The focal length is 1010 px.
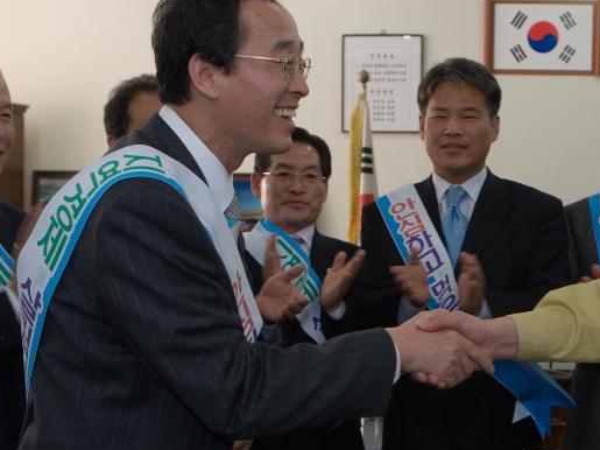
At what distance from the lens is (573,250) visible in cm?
260

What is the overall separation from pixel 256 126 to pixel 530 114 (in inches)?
194

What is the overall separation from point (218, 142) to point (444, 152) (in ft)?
3.61

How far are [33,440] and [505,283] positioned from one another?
1.35 meters

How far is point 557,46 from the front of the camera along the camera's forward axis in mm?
6114

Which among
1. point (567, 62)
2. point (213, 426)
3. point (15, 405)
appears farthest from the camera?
point (567, 62)

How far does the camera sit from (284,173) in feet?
8.71

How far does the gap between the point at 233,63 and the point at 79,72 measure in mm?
5612

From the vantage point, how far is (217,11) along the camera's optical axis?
58.7 inches

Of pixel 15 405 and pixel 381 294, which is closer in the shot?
pixel 15 405

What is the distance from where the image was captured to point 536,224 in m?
2.48

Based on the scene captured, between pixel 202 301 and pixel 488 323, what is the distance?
602mm

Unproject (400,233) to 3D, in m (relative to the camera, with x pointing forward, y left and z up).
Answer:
(2.50, -0.25, -0.02)

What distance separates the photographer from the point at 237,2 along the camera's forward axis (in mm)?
1501

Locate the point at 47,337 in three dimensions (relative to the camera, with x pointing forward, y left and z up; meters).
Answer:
(1.38, 0.32, -0.15)

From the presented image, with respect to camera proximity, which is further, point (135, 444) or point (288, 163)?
point (288, 163)

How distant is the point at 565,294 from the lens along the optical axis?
1.80 metres

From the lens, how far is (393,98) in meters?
6.37

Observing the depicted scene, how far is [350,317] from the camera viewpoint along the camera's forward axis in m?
2.50

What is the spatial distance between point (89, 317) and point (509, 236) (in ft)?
4.51

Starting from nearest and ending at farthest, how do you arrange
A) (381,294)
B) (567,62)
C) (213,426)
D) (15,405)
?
(213,426) → (15,405) → (381,294) → (567,62)

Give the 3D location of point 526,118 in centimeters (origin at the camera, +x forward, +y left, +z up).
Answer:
(618, -139, 66)
